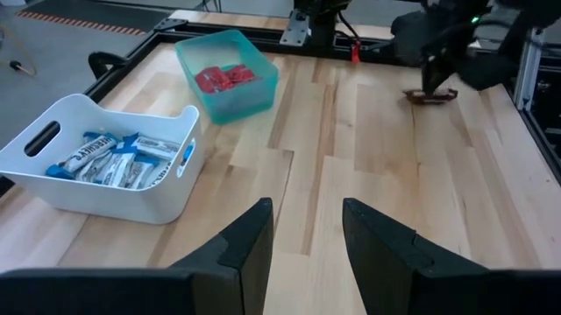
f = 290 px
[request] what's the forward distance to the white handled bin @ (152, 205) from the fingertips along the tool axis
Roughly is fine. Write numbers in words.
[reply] seventeen centimetres
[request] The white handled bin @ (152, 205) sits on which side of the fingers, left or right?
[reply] left
